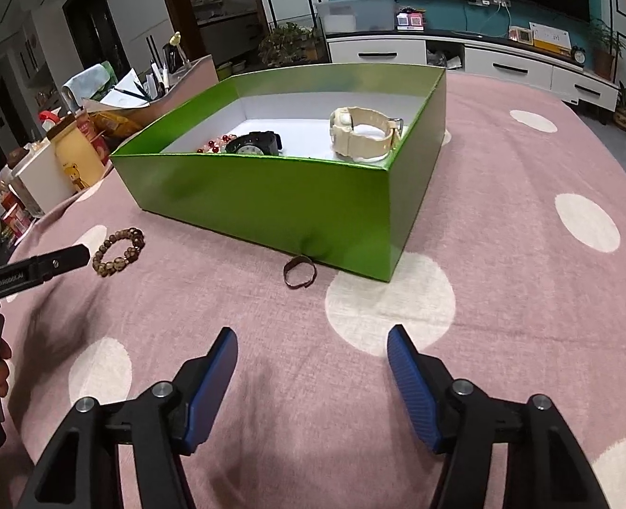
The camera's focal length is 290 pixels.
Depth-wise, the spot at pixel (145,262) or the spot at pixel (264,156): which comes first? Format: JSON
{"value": "spot at pixel (264,156)"}
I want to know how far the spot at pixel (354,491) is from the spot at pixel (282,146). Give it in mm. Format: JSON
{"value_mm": 290}
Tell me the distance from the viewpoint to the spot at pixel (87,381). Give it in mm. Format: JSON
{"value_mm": 146}
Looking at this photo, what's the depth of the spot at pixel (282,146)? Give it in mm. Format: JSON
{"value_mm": 284}
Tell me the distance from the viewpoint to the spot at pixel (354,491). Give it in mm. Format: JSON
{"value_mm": 92}
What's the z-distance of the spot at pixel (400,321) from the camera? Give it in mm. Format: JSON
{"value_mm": 143}
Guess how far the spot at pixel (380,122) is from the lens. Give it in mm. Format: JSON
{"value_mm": 264}
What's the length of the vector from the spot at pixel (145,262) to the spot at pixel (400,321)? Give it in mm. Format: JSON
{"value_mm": 204}
